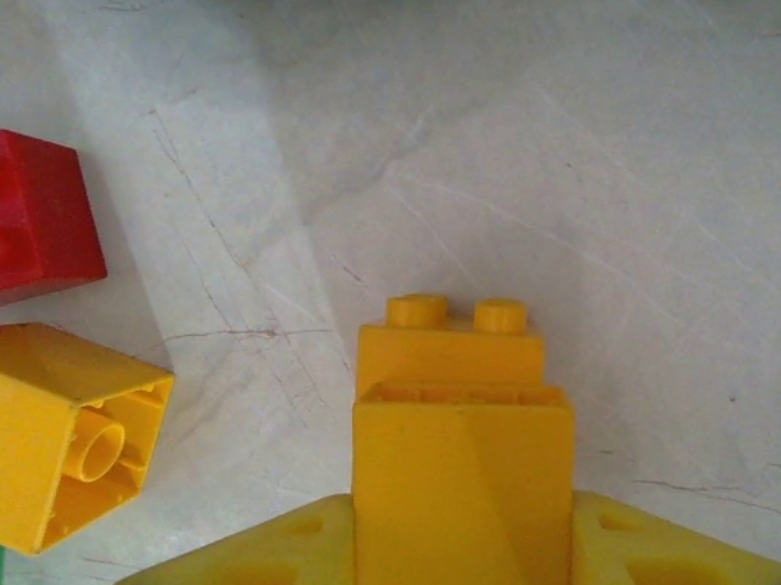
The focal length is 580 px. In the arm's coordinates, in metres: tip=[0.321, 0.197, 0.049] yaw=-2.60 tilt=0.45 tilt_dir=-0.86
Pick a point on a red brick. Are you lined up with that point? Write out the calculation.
Red brick: at (39, 218)
Going straight down, the gripper lands at: (460, 526)
Gap right in the picture ≈ -0.089 m
Gap up in the picture ≈ 0.055 m
Picture right, in the arm's axes = (cos(yaw), sin(yaw)) = (cos(-2.60), sin(-2.60)) = (-0.857, -0.516)
Picture up, in the arm's axes = (-sin(yaw), cos(yaw)) = (0.516, -0.857)
Move = gap right × picture right + gap up × picture up = -0.089 × (-0.857, -0.516) + 0.055 × (0.516, -0.857) = (0.105, -0.001) m
Goal = tip + move = (0.321, 0.197) + (0.105, -0.001) = (0.426, 0.196) m
Distance to move = √(0.105² + (-0.001)²) = 0.105 m
Lined up (within 0.02 m)? 0.105 ≥ 0.02, so no
